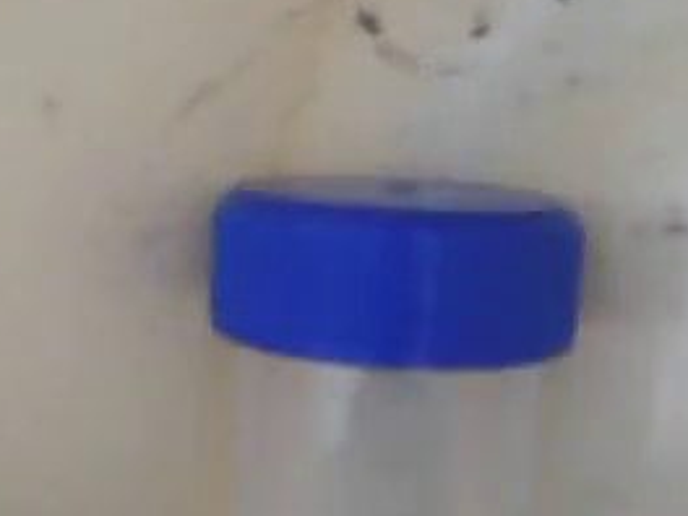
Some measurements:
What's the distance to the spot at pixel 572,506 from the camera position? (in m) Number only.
0.123
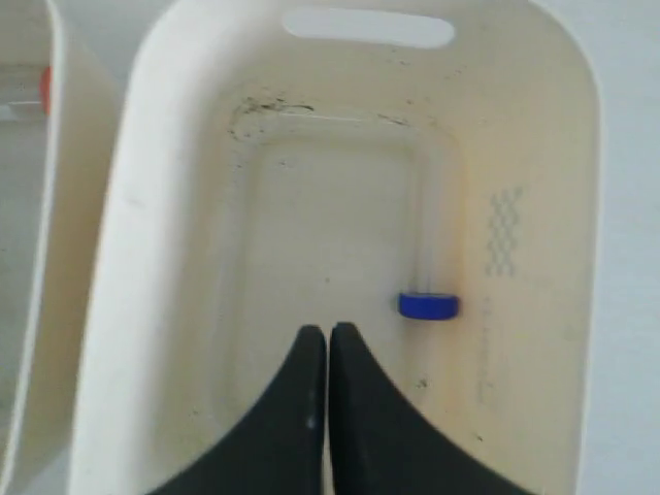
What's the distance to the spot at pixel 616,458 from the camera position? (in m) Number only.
0.326
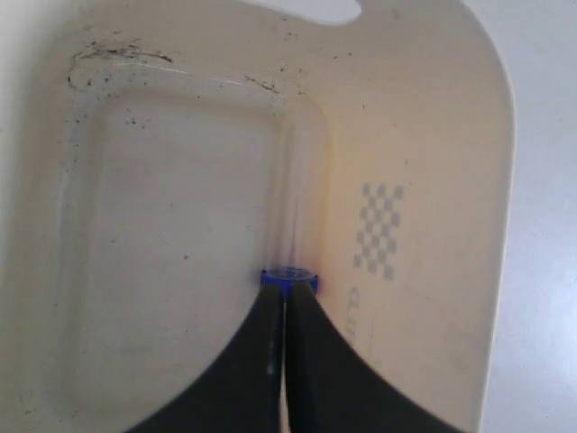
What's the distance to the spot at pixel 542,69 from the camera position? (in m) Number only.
0.348
